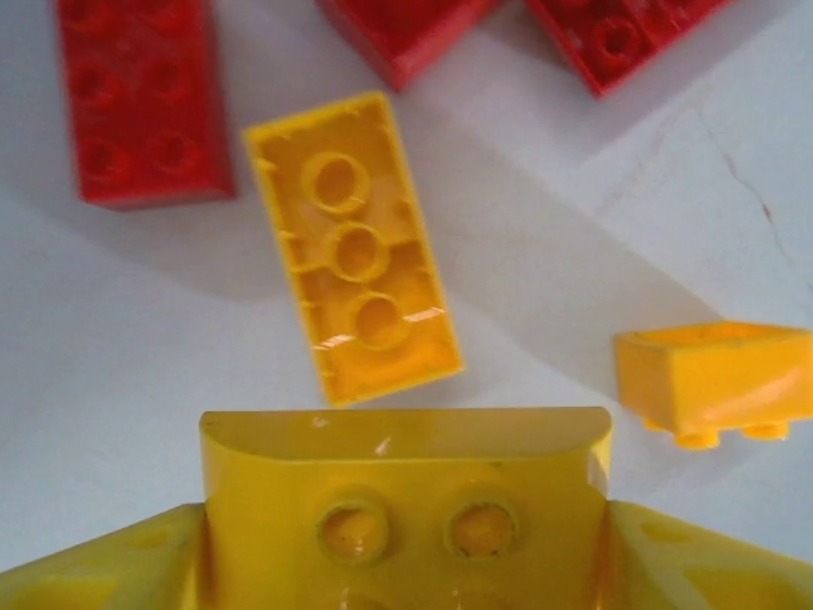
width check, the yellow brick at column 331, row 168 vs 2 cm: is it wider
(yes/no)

Yes

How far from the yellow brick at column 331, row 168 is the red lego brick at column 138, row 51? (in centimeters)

4.9 cm

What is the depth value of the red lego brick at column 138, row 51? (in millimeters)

127 mm

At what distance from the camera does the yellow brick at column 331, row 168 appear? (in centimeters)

12.9 cm

